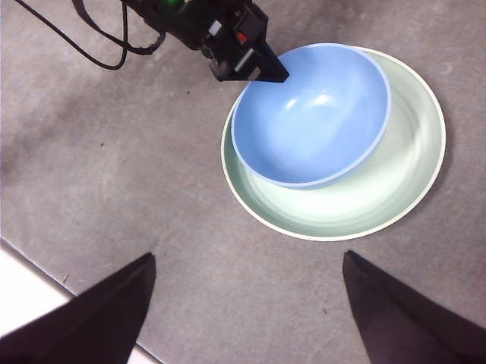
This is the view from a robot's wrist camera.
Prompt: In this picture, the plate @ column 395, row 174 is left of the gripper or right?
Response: right

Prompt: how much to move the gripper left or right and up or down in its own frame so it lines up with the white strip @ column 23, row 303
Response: 24 cm to the left, 18 cm down

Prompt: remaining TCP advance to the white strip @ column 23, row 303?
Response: 19 cm

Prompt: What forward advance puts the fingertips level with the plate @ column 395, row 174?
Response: 19 cm

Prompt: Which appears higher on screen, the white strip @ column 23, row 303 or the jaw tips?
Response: the jaw tips

